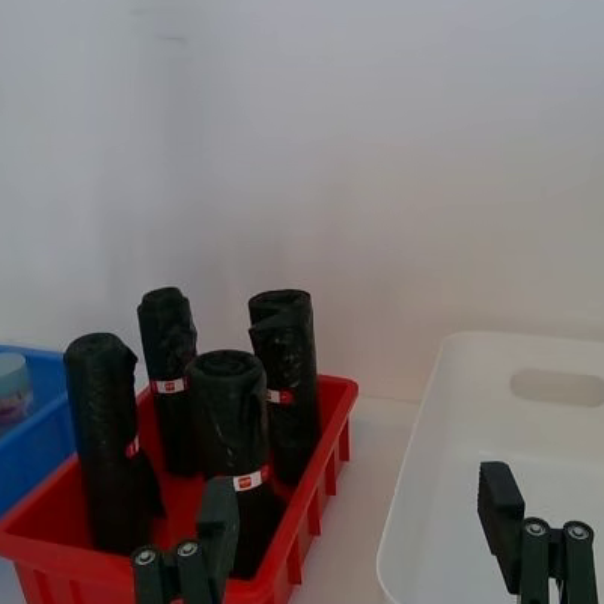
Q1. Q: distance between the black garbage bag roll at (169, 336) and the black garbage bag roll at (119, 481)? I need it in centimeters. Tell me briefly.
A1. Around 11.2cm.

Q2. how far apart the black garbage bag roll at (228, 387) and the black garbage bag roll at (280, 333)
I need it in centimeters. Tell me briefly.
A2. It's about 9.9cm.

